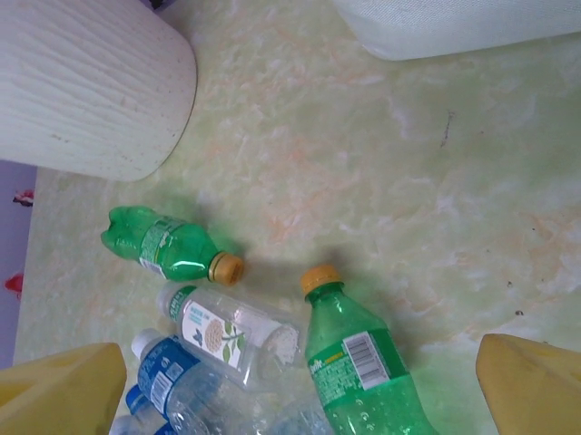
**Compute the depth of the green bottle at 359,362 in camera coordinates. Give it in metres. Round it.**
approximately 0.21 m

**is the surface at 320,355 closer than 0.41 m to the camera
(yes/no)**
yes

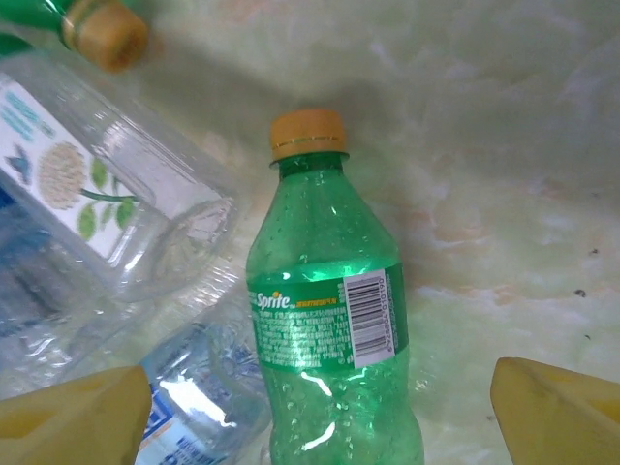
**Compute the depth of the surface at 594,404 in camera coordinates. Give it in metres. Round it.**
approximately 0.07 m

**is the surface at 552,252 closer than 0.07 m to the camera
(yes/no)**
no

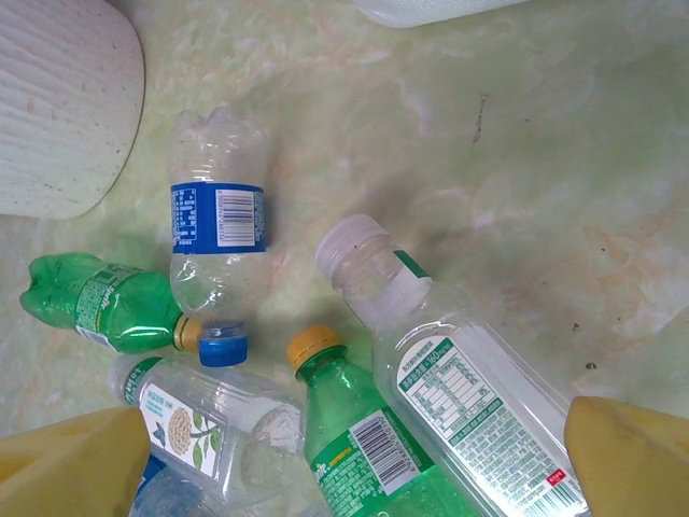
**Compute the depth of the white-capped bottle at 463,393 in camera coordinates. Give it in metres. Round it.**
approximately 0.16 m

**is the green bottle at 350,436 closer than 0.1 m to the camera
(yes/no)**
no

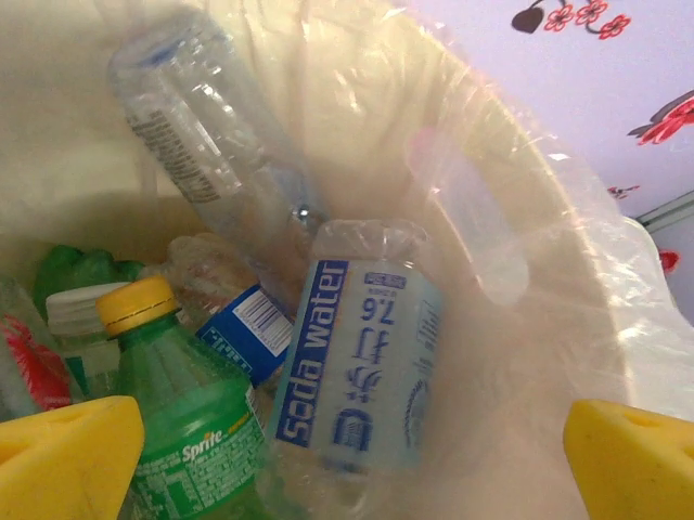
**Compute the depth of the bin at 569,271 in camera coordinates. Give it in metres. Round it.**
approximately 0.15 m

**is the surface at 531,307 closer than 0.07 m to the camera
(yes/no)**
no

